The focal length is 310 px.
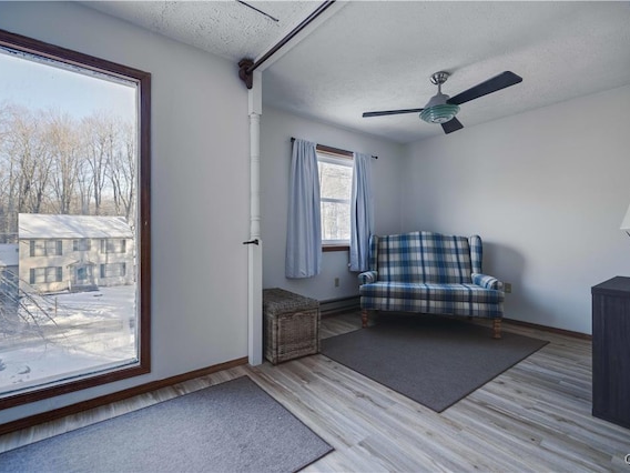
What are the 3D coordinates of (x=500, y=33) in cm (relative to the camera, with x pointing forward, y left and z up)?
(212, -126, 137)

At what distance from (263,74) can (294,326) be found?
2.16 m

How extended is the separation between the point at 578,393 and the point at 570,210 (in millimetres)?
1934

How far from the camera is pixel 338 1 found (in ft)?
5.82

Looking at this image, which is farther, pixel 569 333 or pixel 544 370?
pixel 569 333

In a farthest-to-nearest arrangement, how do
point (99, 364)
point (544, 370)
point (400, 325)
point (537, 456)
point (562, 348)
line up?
point (400, 325)
point (562, 348)
point (544, 370)
point (99, 364)
point (537, 456)

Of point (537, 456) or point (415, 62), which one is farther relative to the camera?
point (415, 62)

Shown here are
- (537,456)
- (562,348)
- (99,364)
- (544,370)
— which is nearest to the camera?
(537,456)

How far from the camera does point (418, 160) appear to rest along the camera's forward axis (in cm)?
453

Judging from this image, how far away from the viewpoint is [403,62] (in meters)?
2.46

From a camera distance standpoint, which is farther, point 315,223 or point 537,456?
point 315,223

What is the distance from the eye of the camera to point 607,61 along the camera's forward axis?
246 cm

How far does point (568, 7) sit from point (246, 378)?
10.3 ft

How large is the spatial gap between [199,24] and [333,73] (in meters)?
1.11

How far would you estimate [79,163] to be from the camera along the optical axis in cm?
189

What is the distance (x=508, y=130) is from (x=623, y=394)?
287 centimetres

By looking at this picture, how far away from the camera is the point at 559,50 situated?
230 cm

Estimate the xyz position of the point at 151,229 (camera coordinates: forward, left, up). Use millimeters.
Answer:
(2042, 1095, 48)

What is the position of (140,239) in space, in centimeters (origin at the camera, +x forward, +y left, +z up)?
(202, 116, -2)

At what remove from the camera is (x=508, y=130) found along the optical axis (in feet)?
11.8

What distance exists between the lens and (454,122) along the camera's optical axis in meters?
2.75

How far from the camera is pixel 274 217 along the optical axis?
3.43m

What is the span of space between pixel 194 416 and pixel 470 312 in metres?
2.65
